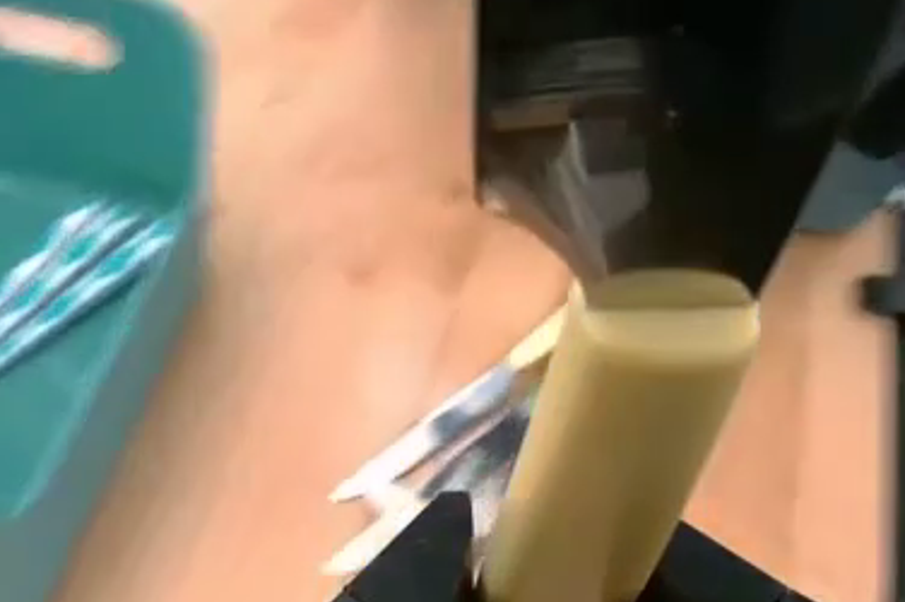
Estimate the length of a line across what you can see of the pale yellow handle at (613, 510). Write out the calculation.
True size: about 1.6 cm
Edge pixels: (513, 477), (670, 529)
Apparent size = sqrt((670 - 513)^2 + (529 - 477)^2) = 165 px
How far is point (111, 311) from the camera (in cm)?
37.8
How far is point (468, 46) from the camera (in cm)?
52.6
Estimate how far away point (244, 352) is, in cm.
38.1
